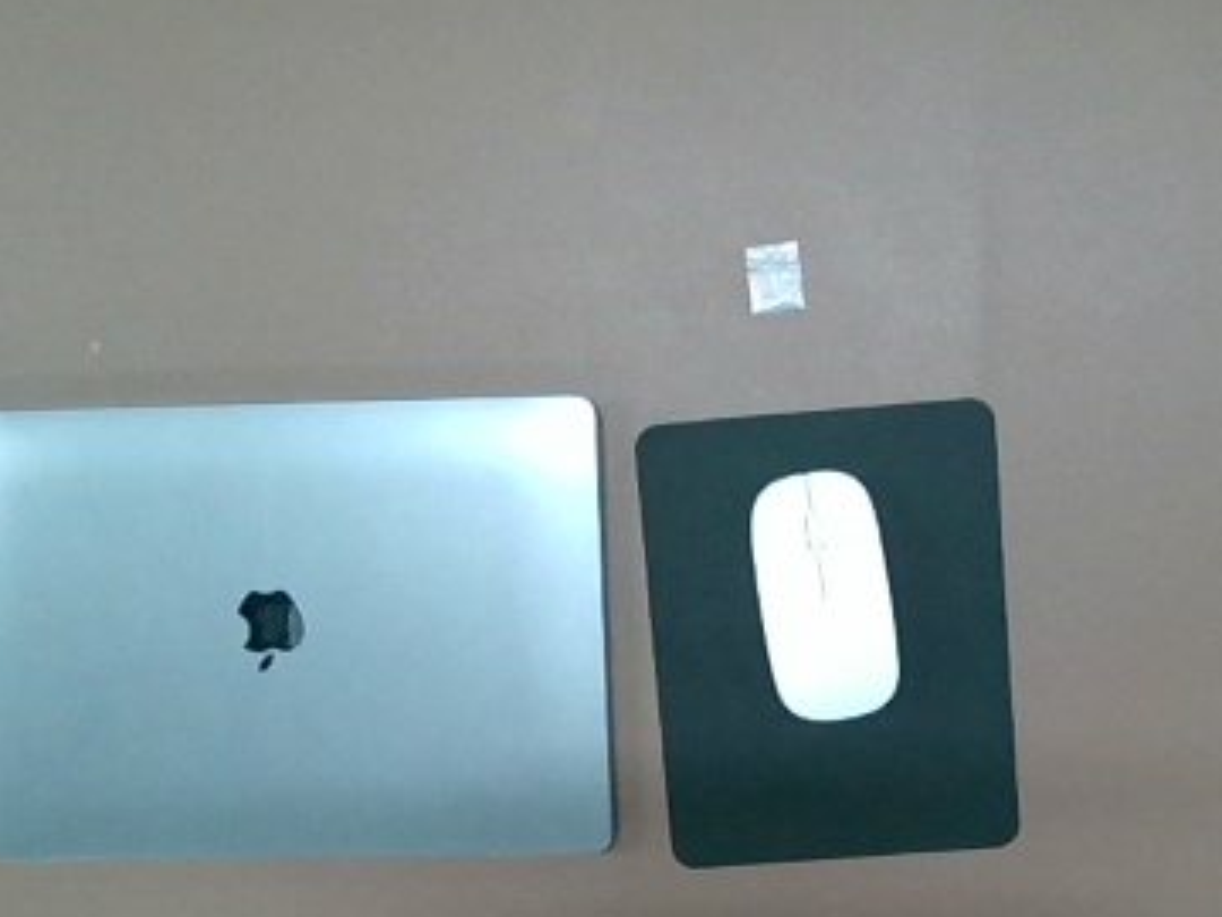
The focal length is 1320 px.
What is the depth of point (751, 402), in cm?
59.6
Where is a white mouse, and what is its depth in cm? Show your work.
Location: (812, 517)
Edge pixels: (806, 472), (842, 718)
Span in the image = √((842 − 806)² + (718 − 472)²) = 249 px
True span ≈ 11.4 cm
Distance = focal length × true span / span in the image = 1320 × 11.4 / 249 = 60.4 cm
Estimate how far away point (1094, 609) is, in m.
0.601
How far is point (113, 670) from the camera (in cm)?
60.8
